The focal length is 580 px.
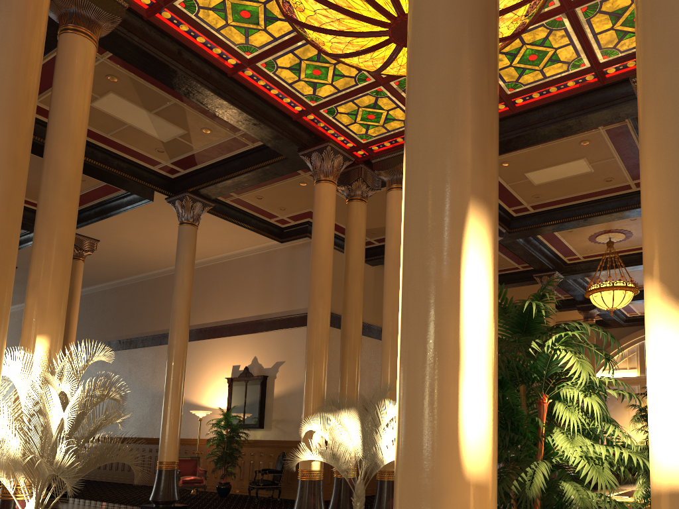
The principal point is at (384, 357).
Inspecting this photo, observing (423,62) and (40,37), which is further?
(40,37)

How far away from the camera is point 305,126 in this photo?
8877mm

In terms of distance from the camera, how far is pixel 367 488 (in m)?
14.4

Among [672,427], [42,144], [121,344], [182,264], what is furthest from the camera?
[121,344]

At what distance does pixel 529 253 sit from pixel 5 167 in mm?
11488

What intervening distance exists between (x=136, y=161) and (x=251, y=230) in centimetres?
300

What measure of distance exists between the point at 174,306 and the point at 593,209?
8373mm

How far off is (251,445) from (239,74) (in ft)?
28.9

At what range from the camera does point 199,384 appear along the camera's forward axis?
1556 cm

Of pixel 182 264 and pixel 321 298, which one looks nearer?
pixel 321 298

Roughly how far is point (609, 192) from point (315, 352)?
671 cm

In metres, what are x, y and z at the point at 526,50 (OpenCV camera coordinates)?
(1.70, -3.81, 7.16)

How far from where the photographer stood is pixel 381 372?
889 cm

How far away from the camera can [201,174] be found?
10.6 m

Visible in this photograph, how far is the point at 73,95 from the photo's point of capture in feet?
18.7

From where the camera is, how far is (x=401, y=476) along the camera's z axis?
1.91 m

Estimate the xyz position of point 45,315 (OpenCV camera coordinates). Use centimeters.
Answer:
(-317, -39, 537)

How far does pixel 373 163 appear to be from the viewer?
30.7 feet

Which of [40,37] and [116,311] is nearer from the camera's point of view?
[40,37]

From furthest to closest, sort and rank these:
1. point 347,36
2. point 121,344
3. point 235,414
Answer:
1. point 121,344
2. point 235,414
3. point 347,36

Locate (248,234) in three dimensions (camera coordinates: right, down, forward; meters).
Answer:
(-3.39, -3.02, 14.14)

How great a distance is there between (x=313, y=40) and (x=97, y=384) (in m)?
4.54

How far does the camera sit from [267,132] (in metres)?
8.65
